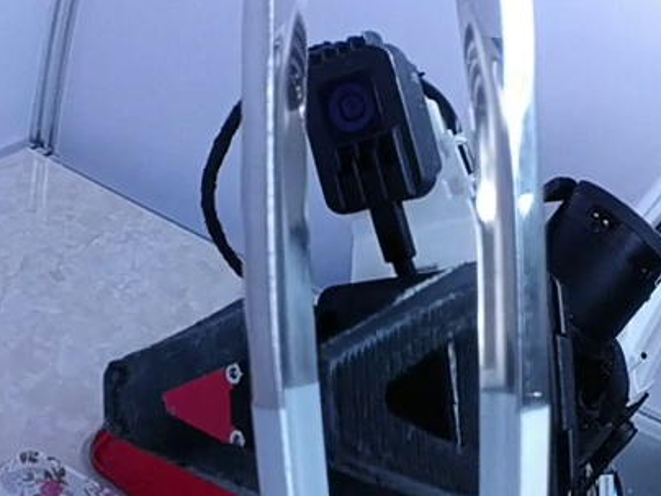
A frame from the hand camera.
Query: Estimate the distance from the camera to the point at (455, 36). Report lengths in cm. Leave out the unit.
Result: 57.4
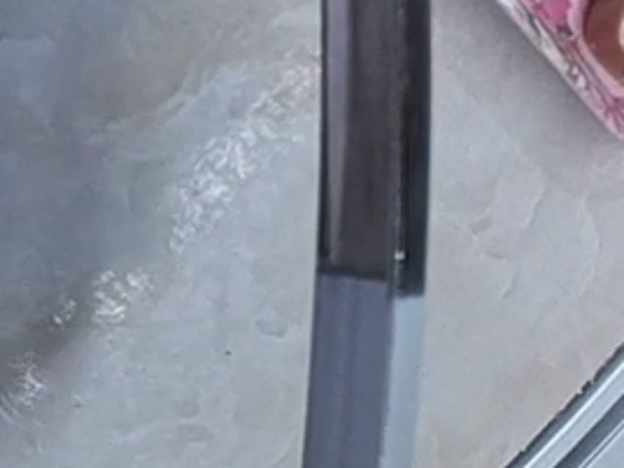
Query: Estimate the distance from the camera to the point at (310, 47). Report lengths in cm. Leave out the unit.
Result: 14.1
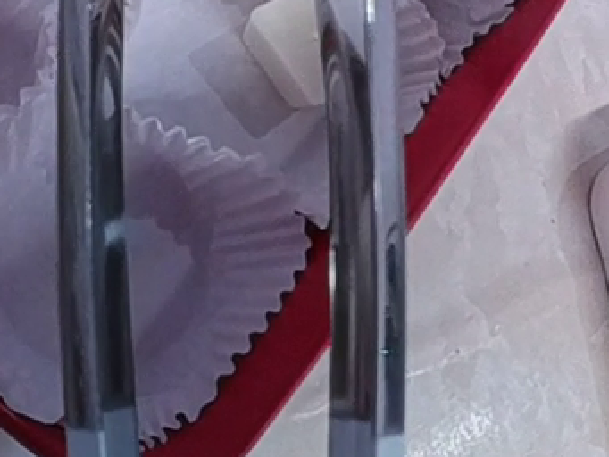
Query: Estimate the distance from the camera to the point at (536, 93). Report lengths in cm. Leave out the unit.
Result: 20.9
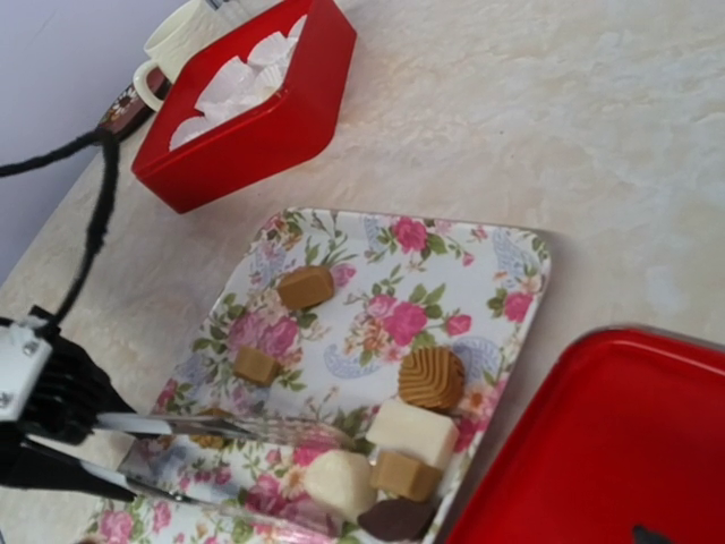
Query: Estimate the distance from the camera to the point at (295, 83). Report lengths in cm. Leave out the unit.
Result: 41.1
